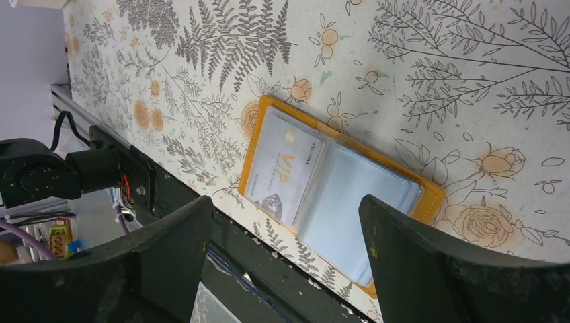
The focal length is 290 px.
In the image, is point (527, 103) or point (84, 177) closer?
point (527, 103)

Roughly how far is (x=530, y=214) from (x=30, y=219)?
864mm

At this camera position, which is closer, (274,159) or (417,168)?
(417,168)

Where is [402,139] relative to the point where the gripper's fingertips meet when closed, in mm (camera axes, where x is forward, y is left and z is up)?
(39, -76, 35)

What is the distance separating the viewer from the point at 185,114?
1.080ft

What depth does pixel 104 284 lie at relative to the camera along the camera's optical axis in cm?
6.2

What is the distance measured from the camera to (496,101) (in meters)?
0.155

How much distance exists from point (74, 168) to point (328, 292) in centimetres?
37.2

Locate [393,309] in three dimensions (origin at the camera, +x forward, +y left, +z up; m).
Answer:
(0.103, -0.038, -0.051)

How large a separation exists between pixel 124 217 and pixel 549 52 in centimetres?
56.4

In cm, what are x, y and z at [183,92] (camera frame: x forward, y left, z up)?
(32.2, 11.6, 8.0)

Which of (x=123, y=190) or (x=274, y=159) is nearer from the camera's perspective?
(x=274, y=159)

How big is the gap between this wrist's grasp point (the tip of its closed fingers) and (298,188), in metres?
0.087

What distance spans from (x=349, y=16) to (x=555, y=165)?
14.5 cm

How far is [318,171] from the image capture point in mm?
221

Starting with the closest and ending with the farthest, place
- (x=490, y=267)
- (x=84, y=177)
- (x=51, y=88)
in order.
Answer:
1. (x=490, y=267)
2. (x=84, y=177)
3. (x=51, y=88)

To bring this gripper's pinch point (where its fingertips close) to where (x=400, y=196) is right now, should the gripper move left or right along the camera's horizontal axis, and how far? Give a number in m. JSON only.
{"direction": "right", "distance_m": 0.073}

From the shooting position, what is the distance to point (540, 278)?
0.044 m

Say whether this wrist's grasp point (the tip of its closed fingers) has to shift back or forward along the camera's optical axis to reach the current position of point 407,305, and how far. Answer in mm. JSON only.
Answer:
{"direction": "back", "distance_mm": 59}

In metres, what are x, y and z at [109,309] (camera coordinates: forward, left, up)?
(0.064, 0.040, -0.032)

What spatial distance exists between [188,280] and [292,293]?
0.194 meters

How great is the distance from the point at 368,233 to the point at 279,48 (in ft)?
0.543

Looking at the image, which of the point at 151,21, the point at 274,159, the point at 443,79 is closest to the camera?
the point at 443,79

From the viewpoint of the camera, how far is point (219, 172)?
312mm

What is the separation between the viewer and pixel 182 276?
10.5cm

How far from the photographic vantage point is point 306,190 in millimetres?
232

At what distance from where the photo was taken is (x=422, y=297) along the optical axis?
80mm
